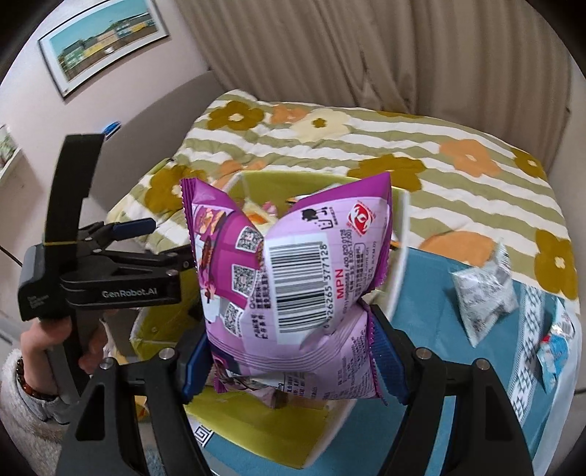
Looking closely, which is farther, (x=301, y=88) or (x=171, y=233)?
(x=301, y=88)

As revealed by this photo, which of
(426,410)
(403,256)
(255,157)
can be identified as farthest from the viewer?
(255,157)

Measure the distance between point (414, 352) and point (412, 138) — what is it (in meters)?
0.944

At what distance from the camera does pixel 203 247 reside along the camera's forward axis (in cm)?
8.5

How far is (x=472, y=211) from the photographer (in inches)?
20.70

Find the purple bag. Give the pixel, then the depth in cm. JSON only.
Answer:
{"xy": [289, 289], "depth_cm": 7.1}

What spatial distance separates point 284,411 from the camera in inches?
8.08

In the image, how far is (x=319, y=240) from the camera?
7.3 centimetres

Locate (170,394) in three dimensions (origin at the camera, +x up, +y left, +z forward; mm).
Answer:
(-46, 39, 53)

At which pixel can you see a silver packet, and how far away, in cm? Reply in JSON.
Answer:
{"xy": [483, 293], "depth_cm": 19.5}

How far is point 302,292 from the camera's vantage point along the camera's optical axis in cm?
7.2

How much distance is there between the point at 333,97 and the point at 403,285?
1210 mm

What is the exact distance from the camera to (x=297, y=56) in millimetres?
917

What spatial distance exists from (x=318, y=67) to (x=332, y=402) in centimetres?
139.3

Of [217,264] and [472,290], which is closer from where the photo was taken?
[217,264]

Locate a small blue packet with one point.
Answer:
(553,352)

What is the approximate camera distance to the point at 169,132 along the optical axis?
3.178ft

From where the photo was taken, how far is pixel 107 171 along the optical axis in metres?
0.756

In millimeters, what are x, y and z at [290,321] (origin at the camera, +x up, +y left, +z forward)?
(-24, 1, 72)

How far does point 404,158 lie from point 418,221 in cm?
29.6

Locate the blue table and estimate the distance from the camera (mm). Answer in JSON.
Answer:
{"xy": [440, 348], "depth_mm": 231}
